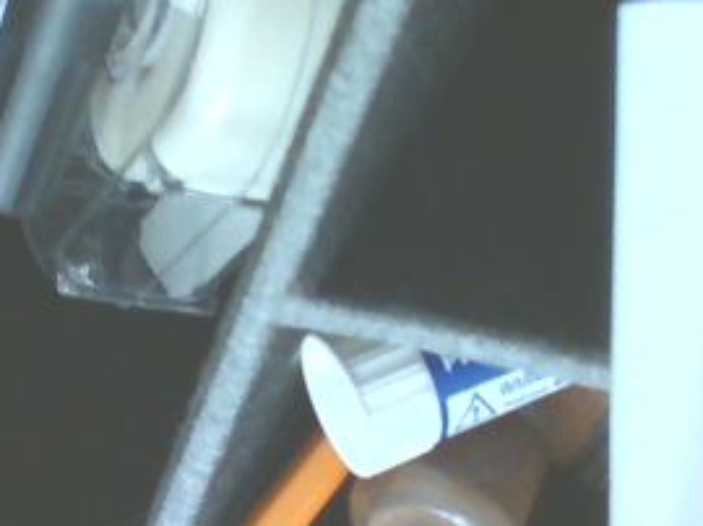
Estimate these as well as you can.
> camera to the surface at (58, 449) distance pls
A. 0.487 m B. 1.953 m C. 0.975 m D. 0.243 m
D. 0.243 m
> Depth of the surface at (344, 368) from the viewer?
A. 0.108 m B. 0.186 m C. 0.036 m D. 0.062 m
B. 0.186 m
> Which sits closer to the camera, the surface at (9, 428) or the surface at (446, 371), in this frame?
A. the surface at (446, 371) B. the surface at (9, 428)
A. the surface at (446, 371)
> Need depth of the surface at (201, 459) from the camera.
A. 0.188 m B. 0.622 m C. 0.342 m
A. 0.188 m
